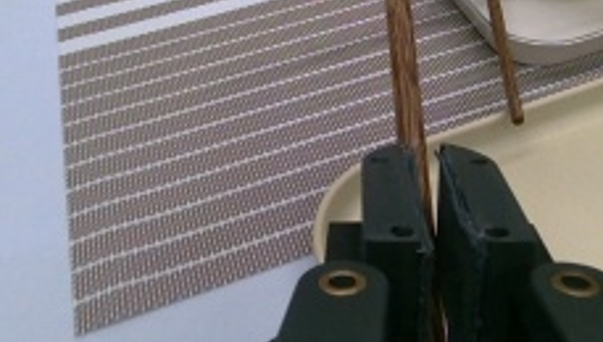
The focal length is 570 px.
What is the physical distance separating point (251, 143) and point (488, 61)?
111 mm

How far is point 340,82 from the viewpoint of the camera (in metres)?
0.251

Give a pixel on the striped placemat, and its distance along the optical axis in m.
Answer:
(204, 109), 0.253 m

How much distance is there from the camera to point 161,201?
0.737ft

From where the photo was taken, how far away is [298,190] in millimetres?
218

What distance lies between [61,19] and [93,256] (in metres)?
0.154

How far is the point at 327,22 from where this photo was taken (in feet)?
0.919

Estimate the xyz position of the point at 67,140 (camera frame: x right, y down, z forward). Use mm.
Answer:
(-98, -13, 253)

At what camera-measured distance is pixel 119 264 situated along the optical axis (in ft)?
0.689

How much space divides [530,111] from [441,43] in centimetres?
6.4

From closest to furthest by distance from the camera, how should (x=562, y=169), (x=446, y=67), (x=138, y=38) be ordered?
(x=562, y=169)
(x=446, y=67)
(x=138, y=38)

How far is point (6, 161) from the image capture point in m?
0.250

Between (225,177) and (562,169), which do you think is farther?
(225,177)

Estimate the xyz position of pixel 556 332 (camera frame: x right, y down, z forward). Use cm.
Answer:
(2.8, 1.8, 6.0)

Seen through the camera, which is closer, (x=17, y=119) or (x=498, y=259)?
(x=498, y=259)

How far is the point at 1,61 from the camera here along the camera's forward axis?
293 millimetres

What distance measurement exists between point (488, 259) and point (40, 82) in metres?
0.258

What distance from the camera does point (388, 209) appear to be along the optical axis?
81 mm
